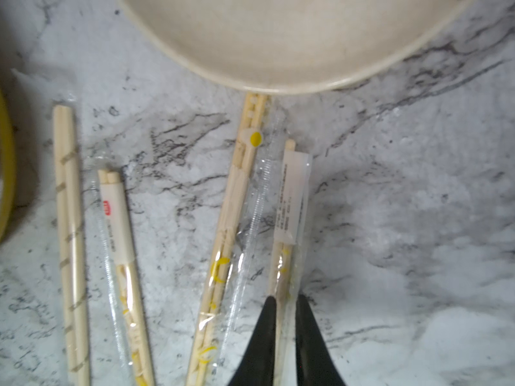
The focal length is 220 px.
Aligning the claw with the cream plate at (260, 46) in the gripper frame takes 1 centimeter to the left and 10 centimeters up.
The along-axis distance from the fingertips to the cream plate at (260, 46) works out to 4 centimeters.
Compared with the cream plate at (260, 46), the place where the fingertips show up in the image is lower.
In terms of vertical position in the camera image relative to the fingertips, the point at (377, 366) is further down.
